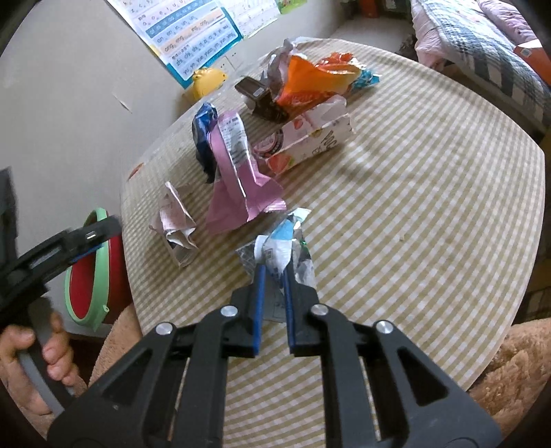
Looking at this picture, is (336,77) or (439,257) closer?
(439,257)

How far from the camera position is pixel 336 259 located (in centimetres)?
15.5

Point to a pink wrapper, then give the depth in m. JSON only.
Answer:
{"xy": [238, 175], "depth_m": 0.168}

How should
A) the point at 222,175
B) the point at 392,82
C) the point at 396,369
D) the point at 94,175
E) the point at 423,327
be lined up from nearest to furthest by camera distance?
the point at 396,369 → the point at 423,327 → the point at 222,175 → the point at 392,82 → the point at 94,175

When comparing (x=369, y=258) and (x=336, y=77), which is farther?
(x=336, y=77)

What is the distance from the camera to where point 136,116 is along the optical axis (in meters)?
0.51

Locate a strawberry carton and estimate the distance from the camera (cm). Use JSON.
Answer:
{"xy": [306, 145], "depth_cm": 17.7}

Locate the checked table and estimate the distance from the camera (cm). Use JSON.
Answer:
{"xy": [430, 206], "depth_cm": 13.9}

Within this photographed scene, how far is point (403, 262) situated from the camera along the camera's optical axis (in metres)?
0.13

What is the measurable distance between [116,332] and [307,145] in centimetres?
34.2

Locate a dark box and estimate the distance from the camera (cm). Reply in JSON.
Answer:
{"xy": [258, 94], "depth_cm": 20.6}

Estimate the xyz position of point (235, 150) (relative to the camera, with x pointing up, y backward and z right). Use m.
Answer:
(0.058, -0.178, -0.033)

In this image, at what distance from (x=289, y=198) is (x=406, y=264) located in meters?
0.12

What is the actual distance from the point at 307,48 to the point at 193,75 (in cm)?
44.9

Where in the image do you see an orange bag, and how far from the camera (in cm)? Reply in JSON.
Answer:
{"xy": [310, 82], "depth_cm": 18.5}

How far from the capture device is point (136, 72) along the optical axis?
437mm

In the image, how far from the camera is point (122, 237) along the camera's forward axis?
0.934ft

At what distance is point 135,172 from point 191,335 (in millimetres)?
398

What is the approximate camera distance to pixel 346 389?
41mm

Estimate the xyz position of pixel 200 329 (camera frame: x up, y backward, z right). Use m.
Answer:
(-0.041, -0.066, -0.027)

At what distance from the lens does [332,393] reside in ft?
0.14

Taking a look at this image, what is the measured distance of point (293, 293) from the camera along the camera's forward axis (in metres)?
0.09
